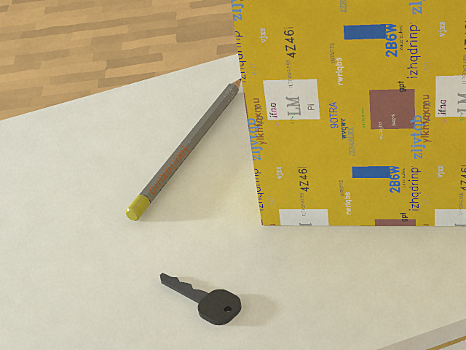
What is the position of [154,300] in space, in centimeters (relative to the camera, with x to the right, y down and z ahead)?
(-4.0, 6.4, 49.6)

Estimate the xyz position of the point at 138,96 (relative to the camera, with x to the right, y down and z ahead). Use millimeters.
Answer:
(-64, -53, 652)

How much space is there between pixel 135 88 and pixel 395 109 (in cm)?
24.2

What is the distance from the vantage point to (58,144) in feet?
2.031

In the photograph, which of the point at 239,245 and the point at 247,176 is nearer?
the point at 239,245

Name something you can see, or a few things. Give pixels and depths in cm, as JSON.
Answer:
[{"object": "pencil", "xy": [181, 152], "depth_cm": 58.1}]

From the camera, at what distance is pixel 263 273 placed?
0.502m

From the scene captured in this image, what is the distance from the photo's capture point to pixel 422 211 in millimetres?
508

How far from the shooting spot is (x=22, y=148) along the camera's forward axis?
62.0cm

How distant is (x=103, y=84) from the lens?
1514mm

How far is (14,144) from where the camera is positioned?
2.049 ft

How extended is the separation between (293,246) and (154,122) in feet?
0.509

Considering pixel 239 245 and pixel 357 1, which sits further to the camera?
pixel 239 245

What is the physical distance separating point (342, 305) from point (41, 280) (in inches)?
6.42

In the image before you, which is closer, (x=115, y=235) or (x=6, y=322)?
(x=6, y=322)

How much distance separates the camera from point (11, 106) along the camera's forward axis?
149.8cm

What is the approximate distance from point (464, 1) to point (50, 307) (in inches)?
10.11

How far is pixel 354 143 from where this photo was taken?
0.487 m
